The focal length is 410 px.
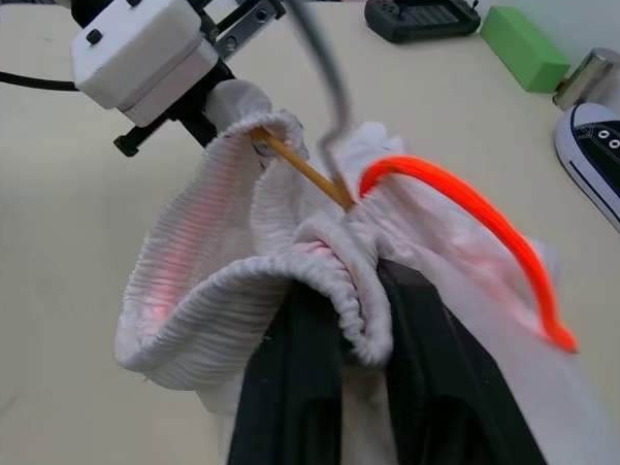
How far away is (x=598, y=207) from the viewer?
46.0 centimetres

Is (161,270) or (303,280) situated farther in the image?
(161,270)

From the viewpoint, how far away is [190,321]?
0.086m

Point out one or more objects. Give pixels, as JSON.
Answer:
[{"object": "yellow wire hanger", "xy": [295, 163]}, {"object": "orange drawstring", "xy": [481, 209]}]

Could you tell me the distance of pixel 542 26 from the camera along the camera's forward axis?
656 mm

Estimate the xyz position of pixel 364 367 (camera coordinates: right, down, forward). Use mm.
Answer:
(9, 22, 65)

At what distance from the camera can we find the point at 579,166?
47.5 cm

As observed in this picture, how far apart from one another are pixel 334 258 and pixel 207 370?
0.148ft

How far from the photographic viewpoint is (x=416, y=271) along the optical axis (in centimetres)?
7.9

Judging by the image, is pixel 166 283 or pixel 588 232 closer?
pixel 166 283

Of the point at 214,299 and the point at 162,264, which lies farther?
the point at 162,264

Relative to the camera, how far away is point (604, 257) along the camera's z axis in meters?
0.409

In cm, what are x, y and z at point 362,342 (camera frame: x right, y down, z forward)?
(0.8, 1.8, 6.5)

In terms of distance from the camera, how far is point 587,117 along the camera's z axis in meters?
0.500

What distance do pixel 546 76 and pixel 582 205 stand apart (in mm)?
242

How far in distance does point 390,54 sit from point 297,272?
62.8 cm

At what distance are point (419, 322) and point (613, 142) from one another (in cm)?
53.9

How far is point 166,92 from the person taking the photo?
0.147 meters
